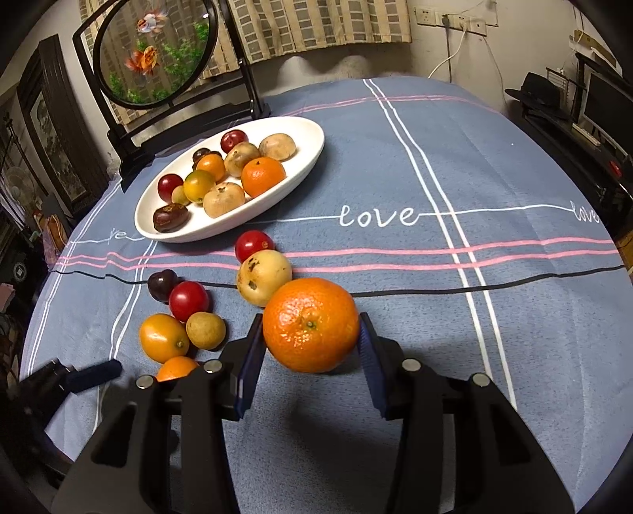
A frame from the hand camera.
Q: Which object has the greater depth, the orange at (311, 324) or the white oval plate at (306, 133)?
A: I think the white oval plate.
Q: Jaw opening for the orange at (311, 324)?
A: 4.2 cm or so.
